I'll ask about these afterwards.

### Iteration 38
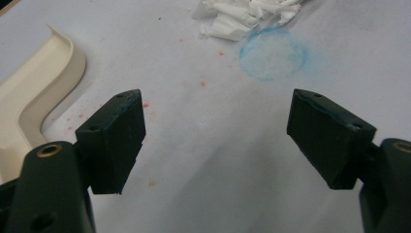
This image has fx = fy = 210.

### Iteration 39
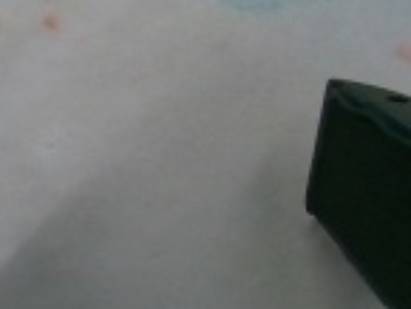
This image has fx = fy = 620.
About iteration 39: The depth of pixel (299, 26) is 129 millimetres.
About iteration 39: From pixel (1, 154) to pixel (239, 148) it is 48 millimetres.
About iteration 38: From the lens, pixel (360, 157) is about 71 millimetres away.
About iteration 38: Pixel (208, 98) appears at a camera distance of 146 millimetres.
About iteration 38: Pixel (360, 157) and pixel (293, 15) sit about 124 millimetres from each other.
